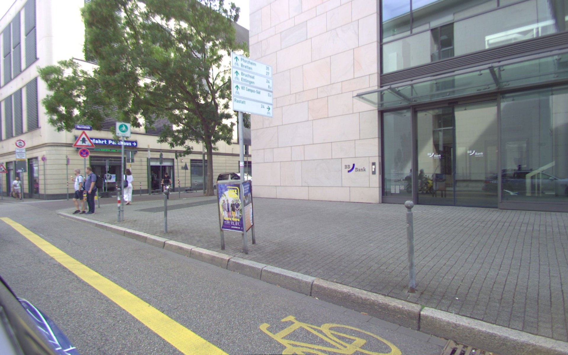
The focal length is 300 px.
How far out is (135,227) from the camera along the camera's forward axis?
821 centimetres

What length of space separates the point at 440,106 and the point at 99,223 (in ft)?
38.2

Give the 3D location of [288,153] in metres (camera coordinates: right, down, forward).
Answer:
(0.42, -1.00, 13.49)

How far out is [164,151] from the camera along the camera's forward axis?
30282mm

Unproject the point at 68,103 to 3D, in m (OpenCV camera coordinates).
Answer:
(-10.88, -3.63, 15.17)

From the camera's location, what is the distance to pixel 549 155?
2048cm

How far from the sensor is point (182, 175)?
31886 mm

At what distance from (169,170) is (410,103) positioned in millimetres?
26541

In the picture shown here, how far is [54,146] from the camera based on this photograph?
22837 millimetres

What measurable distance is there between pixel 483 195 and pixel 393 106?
3.92m

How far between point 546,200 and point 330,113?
286 inches

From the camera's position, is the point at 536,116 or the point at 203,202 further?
the point at 536,116

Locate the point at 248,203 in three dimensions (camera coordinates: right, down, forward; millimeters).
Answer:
(-588, 482, 5535)

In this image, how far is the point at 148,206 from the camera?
13.0 metres

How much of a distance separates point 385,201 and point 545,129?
59.2ft

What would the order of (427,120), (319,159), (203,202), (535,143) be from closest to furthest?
(319,159), (203,202), (535,143), (427,120)

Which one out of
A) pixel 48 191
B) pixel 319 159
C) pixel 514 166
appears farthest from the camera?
pixel 48 191

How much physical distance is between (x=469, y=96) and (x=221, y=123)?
16.3 metres

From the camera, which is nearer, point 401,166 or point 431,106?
point 431,106

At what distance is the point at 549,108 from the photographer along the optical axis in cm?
2042

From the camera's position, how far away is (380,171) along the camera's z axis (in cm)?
1079

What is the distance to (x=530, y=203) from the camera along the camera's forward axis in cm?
814

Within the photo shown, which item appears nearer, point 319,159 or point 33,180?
point 319,159
